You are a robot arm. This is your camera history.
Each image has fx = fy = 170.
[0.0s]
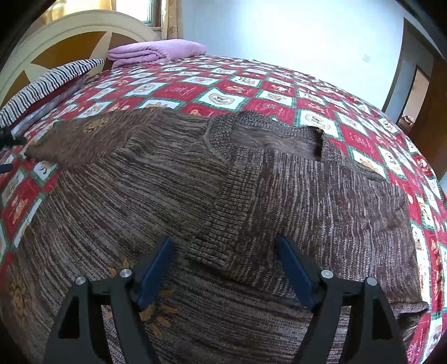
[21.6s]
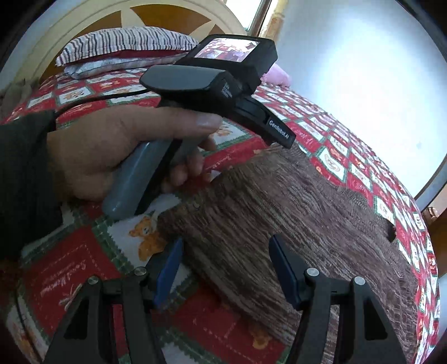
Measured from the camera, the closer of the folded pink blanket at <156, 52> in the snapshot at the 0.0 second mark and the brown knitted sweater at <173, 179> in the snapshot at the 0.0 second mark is the brown knitted sweater.
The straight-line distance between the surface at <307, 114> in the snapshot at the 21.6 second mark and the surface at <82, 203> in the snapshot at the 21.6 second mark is seventy-two centimetres.
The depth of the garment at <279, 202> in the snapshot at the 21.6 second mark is eighteen centimetres.
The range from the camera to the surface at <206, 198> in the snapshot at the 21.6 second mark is fifteen centimetres.
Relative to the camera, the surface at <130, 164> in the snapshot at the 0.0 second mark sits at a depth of sixteen centimetres.
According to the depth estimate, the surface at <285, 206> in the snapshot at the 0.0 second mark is thirteen centimetres from the camera.
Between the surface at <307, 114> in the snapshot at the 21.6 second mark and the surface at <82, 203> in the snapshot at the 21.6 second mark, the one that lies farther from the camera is the surface at <307, 114> in the snapshot at the 21.6 second mark.
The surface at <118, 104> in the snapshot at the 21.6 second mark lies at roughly twenty-three centimetres from the camera.
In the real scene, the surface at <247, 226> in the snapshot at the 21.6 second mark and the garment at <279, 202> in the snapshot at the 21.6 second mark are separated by five centimetres, point to point.
